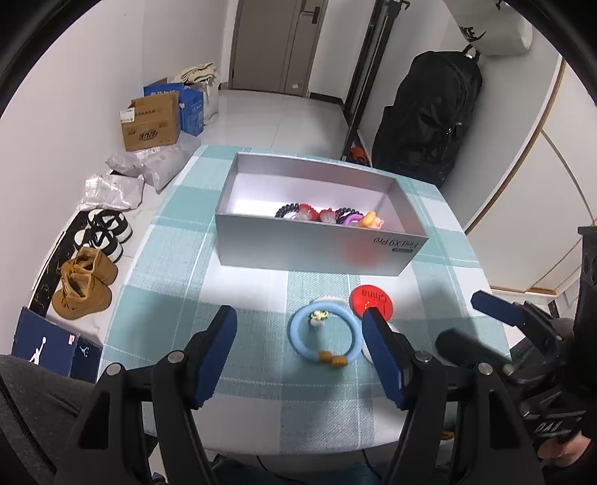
[INFO] point <193, 194> depth from viewpoint (inches): 9.8
[INFO] the teal checked tablecloth at <246, 377> depth from viewpoint (inches): 5.7
[INFO] point <272, 433> depth from viewpoint (inches): 4.8
[INFO] point <429, 401> depth from viewpoint (inches): 2.0
[INFO] point <402, 216> depth from viewpoint (inches): 8.8
